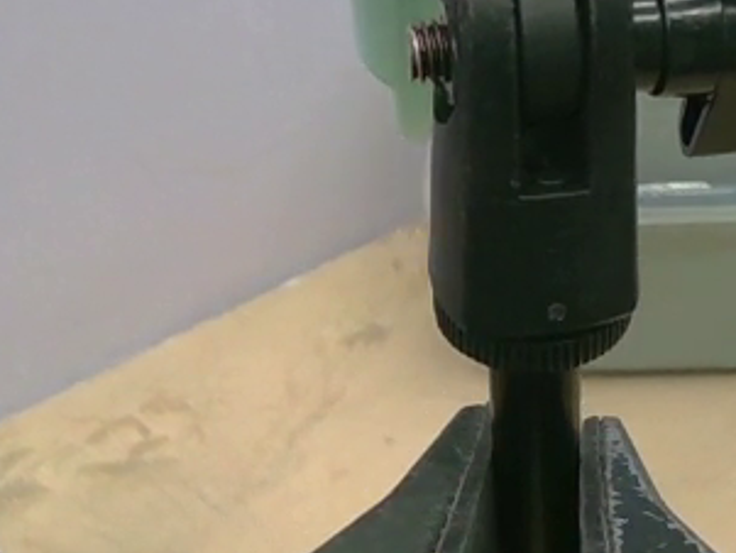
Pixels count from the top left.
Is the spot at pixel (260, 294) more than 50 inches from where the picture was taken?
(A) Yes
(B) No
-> (B)
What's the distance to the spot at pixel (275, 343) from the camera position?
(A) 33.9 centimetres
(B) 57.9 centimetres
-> (B)
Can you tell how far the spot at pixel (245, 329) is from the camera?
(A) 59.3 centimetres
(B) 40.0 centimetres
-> (A)
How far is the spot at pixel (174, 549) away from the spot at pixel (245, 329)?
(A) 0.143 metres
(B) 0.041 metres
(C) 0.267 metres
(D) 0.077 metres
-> (A)
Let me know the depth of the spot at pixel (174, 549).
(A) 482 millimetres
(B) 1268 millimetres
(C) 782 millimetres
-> (A)
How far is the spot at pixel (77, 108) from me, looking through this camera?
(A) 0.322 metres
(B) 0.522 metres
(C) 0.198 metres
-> (B)
